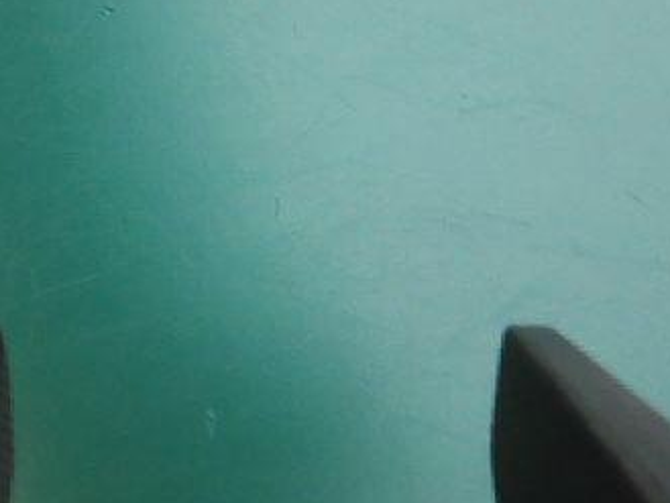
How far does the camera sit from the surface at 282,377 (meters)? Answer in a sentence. Measured from the camera, the surface at 282,377 is 0.31 meters away.
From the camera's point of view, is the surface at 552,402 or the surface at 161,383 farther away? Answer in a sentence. Between the surface at 161,383 and the surface at 552,402, the one lying at greater depth is the surface at 161,383.
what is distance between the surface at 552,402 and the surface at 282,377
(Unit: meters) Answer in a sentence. Going straight from the surface at 552,402 to the surface at 282,377 covers 0.21 meters.
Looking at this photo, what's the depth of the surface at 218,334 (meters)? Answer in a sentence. From the viewpoint of this photo, the surface at 218,334 is 0.31 meters away.
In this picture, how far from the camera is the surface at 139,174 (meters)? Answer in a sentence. The depth at the surface at 139,174 is 0.32 meters.
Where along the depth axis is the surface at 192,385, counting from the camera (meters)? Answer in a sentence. Looking through the camera, the surface at 192,385 is about 0.31 meters away.
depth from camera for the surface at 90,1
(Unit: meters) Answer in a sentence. The surface at 90,1 sits 0.32 meters from the camera.
